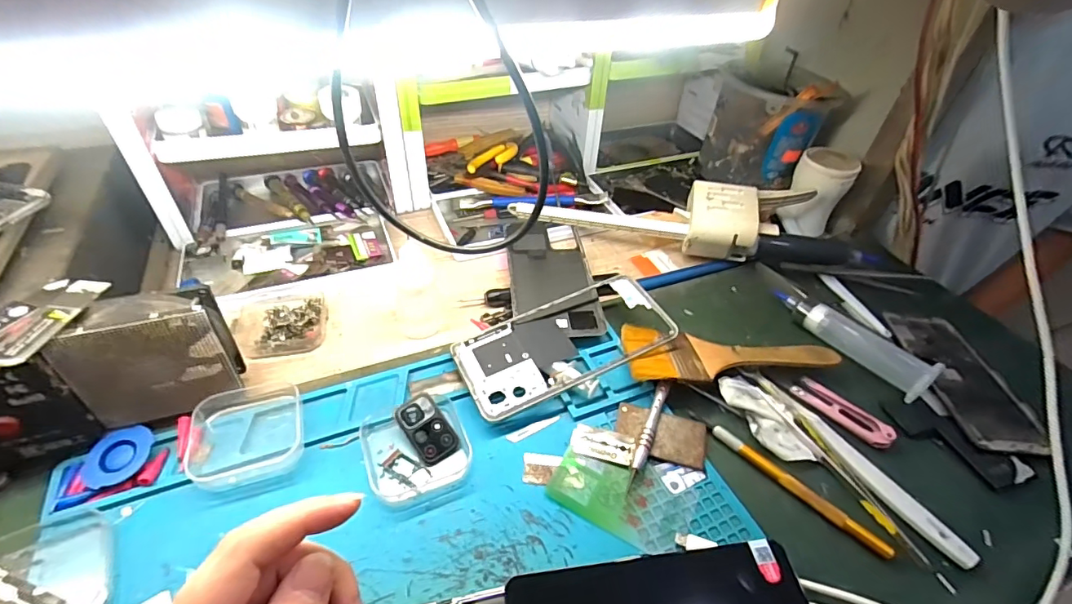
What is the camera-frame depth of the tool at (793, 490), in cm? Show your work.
Edge pixels: (712, 428), (894, 558)
Real size parallel to the image plane: about 14.4 cm
Apparent size = sqrt((894 - 712)^2 + (558 - 428)^2) = 224 px
Focal length: about 490 px
Distance = focal length * real size / apparent size = 490 * 14.4 / 224 = 31.5 cm
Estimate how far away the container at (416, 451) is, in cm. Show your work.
Edge pixels: (367, 480), (466, 435)
Real size parallel to the image plane: about 7.0 cm
Apparent size = sqrt((466 - 367)^2 + (480 - 435)^2) = 109 px
Distance = focal length * real size / apparent size = 490 * 7.0 / 109 = 31.5 cm
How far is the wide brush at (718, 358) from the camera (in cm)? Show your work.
Edge pixels: (621, 338), (838, 364)
Real size parallel to the image plane: about 17.0 cm
Apparent size = sqrt((838 - 621)^2 + (364 - 338)^2) = 219 px
Distance = focal length * real size / apparent size = 490 * 17.0 / 219 = 38.0 cm
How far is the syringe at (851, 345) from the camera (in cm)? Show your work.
Edge pixels: (775, 291), (939, 376)
Real size parallel to the image plane: about 15.3 cm
Apparent size = sqrt((939 - 775)^2 + (376 - 291)^2) = 185 px
Distance = focal length * real size / apparent size = 490 * 15.3 / 185 = 40.5 cm
